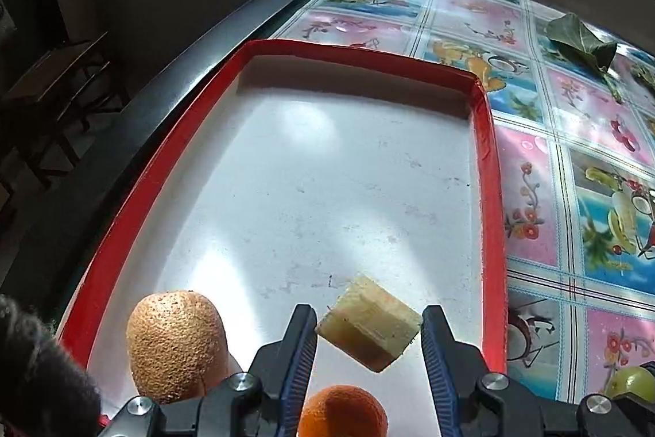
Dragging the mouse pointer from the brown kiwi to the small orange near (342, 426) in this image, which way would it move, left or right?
right
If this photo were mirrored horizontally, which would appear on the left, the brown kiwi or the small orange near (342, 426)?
the small orange
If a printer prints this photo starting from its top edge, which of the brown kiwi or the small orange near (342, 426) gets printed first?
the brown kiwi
